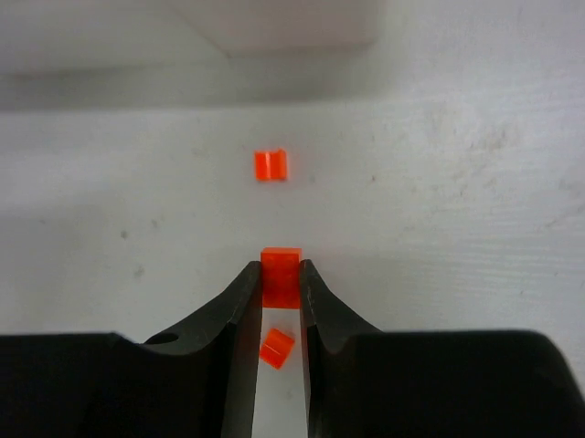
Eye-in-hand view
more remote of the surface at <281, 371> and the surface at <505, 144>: surface at <281, 371>
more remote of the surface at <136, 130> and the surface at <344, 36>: surface at <136, 130>
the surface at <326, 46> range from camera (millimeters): 190
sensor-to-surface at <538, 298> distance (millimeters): 171
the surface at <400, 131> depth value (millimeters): 185
